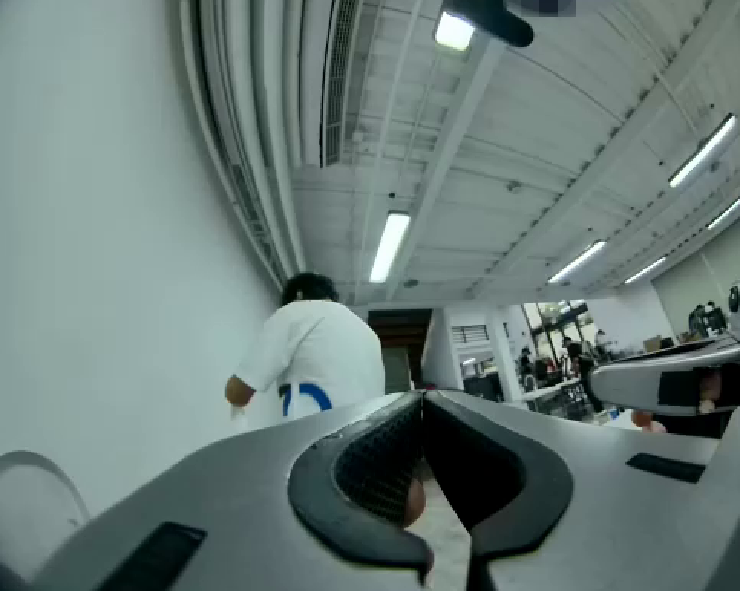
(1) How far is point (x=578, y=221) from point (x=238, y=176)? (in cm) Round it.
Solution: Approximately 388 cm
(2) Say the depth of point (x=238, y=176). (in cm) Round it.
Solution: Approximately 161 cm
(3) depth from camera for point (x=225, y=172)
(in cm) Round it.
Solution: Approximately 141 cm
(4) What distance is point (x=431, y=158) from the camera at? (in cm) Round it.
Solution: Approximately 167 cm
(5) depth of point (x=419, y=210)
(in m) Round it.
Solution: Approximately 2.03 m
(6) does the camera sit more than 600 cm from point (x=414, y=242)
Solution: No
